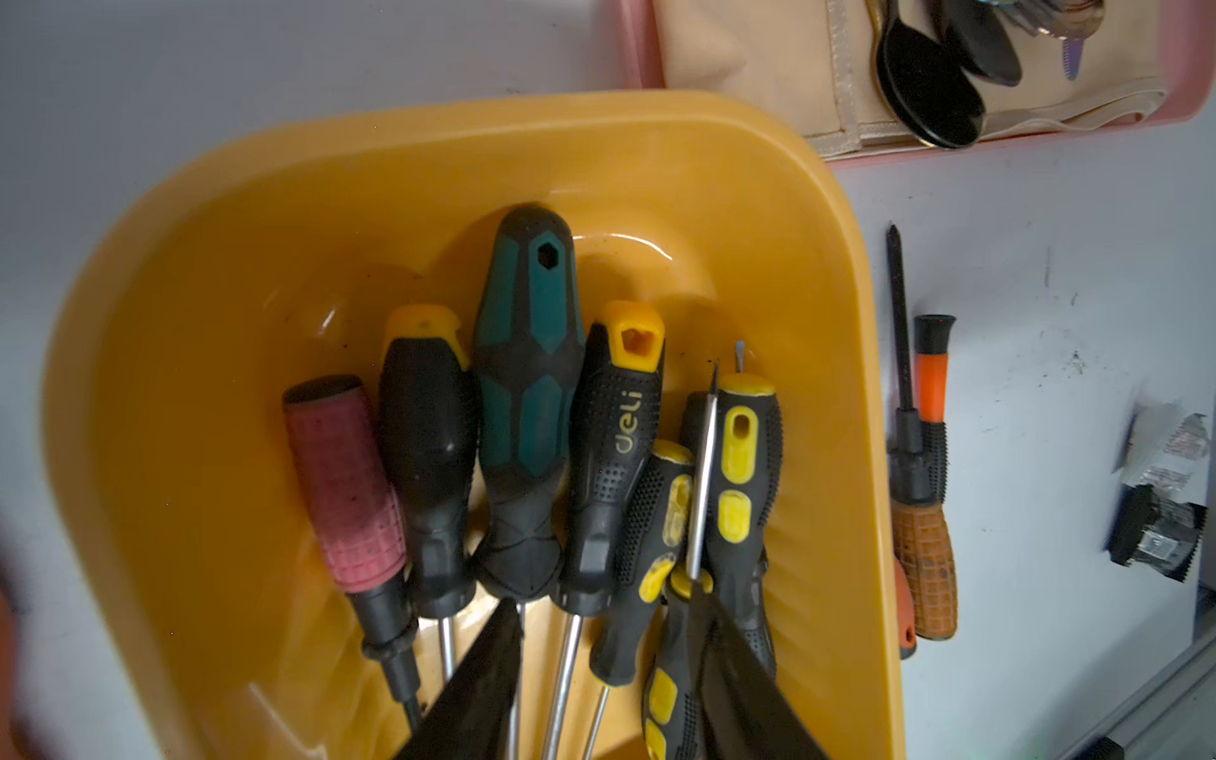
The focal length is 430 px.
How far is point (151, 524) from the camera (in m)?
0.07
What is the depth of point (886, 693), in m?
0.13
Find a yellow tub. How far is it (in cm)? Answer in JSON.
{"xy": [238, 624], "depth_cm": 8.8}
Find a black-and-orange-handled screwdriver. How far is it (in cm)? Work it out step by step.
Pixel: (931, 325)
Opposite edges: (927, 465), (935, 314)
Size in pixels = √((935 − 927)² + (465 − 314)²) = 151 px
Real size ≈ 6.7 cm
Distance = focal length × real size / size in pixels = 430 × 6.7 / 151 = 19.1 cm
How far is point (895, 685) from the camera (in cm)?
13.2
